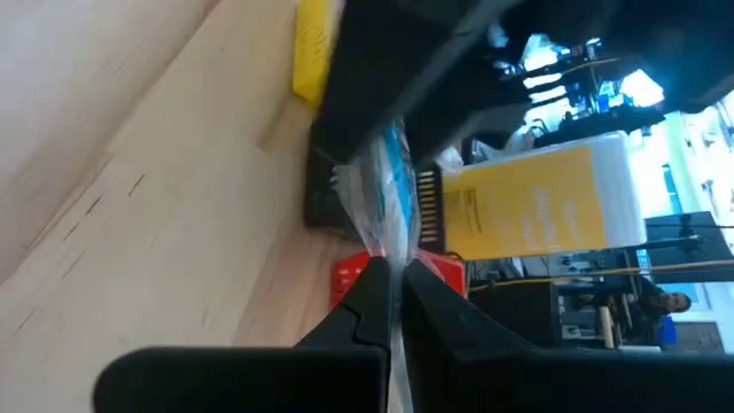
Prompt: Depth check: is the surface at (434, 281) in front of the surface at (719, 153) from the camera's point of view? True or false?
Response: true

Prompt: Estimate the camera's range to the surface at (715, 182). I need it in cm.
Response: 241.5

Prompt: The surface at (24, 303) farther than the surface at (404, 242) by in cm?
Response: 4.3

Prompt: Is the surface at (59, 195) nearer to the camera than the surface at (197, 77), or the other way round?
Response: surface at (59, 195)

